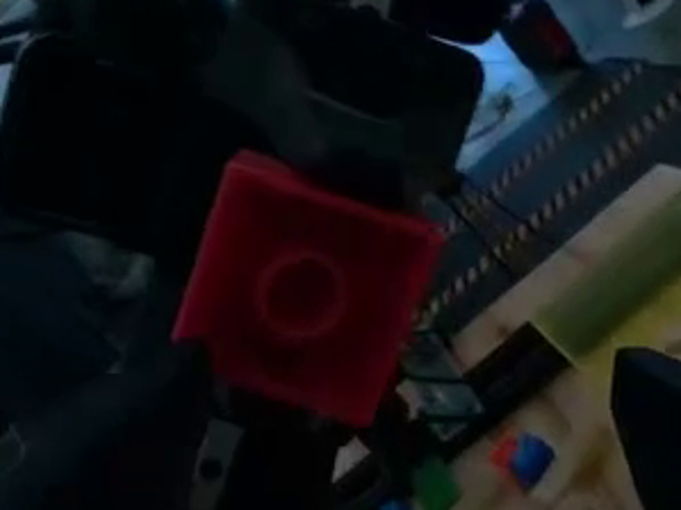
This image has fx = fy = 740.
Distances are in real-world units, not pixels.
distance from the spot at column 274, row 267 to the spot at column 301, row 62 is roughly 7 cm
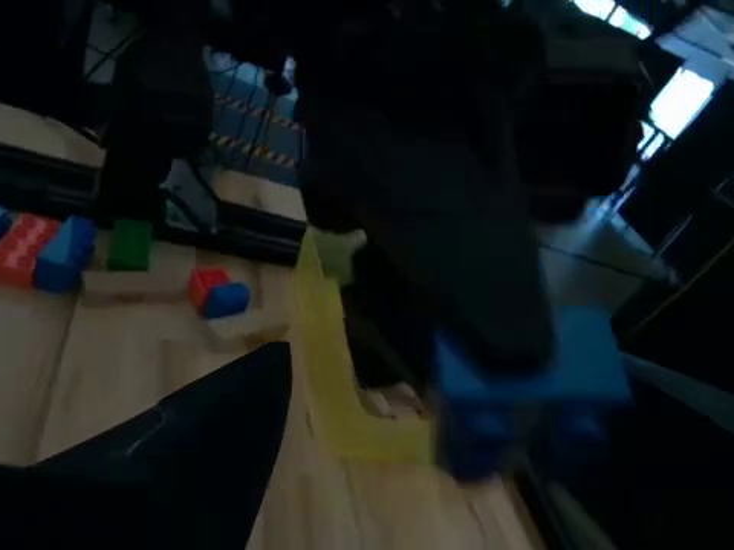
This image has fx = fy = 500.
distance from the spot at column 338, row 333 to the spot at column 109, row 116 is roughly 26 cm
